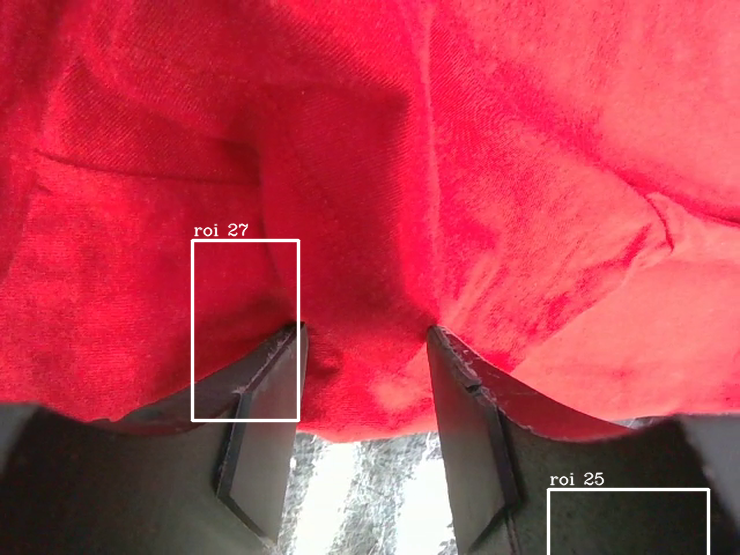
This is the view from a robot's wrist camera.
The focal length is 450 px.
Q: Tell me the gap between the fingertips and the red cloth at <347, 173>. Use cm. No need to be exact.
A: The distance from the fingertips to the red cloth at <347, 173> is 6 cm.
